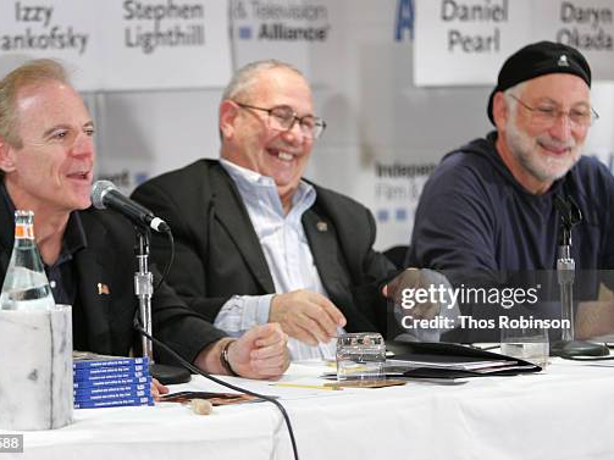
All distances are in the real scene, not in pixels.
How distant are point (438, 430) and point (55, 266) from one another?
1.60m

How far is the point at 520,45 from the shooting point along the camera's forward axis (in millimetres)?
9894

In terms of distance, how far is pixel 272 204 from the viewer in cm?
752

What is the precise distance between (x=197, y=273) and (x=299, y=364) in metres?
1.36

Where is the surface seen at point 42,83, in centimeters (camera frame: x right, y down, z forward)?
(-64, -35, 587)

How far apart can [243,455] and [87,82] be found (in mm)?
4746

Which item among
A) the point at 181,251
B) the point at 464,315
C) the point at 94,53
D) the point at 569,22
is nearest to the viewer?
the point at 464,315

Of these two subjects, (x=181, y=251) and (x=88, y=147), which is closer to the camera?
(x=88, y=147)

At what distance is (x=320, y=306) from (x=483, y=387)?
1282 mm

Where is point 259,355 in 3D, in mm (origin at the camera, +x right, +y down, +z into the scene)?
(-100, 264, 5094)

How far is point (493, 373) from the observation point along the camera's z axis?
492cm

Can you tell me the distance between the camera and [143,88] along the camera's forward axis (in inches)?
346

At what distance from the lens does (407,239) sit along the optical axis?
9.96 m

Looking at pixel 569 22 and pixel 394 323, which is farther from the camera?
pixel 569 22

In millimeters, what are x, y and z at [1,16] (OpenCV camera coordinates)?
(-1040, -728, 8287)

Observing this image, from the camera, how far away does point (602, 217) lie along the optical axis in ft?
26.4

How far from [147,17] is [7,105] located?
298 cm

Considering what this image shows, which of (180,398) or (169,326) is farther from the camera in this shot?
(169,326)

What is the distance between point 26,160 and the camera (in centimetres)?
582

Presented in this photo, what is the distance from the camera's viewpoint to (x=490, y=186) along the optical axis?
25.7 feet

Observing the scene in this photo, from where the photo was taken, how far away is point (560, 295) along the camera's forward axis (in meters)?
5.68

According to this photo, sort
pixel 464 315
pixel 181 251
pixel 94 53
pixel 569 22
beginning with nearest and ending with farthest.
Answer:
1. pixel 464 315
2. pixel 181 251
3. pixel 94 53
4. pixel 569 22

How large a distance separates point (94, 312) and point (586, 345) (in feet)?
3.82
